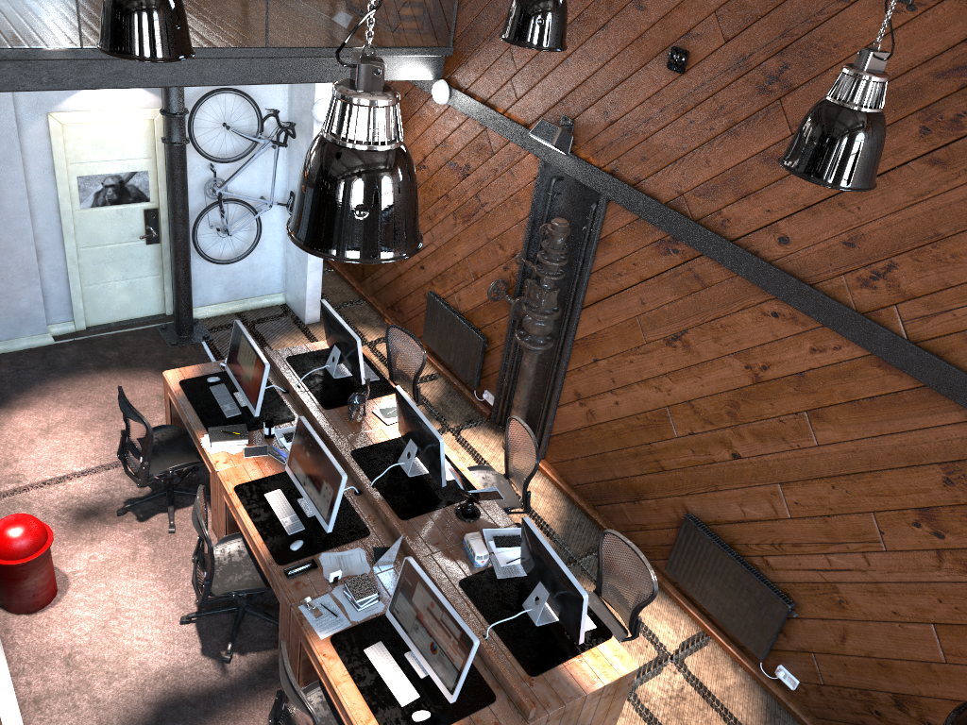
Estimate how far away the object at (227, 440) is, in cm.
638.0
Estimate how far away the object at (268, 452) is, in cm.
630.3
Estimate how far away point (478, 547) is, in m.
5.72
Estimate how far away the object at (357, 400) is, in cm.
684.4
